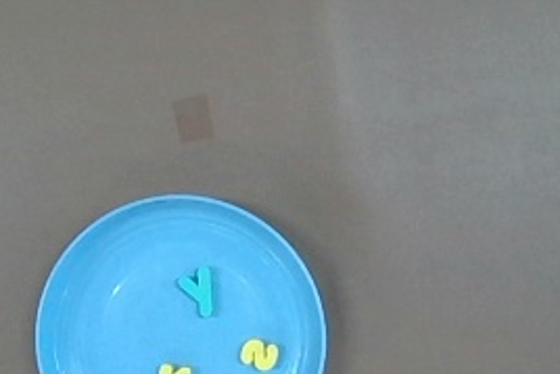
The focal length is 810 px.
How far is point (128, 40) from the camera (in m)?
0.56
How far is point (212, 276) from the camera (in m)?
0.56
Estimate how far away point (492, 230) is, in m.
0.56
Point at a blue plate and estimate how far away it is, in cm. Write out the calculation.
Position in the image: (134, 306)
Opposite edges: (36, 340), (324, 340)
Apparent size = 324 − 36 = 288 px
Actual size ≈ 19.7 cm
Depth = focal length × actual size / apparent size = 810 × 19.7 / 288 = 55.4 cm
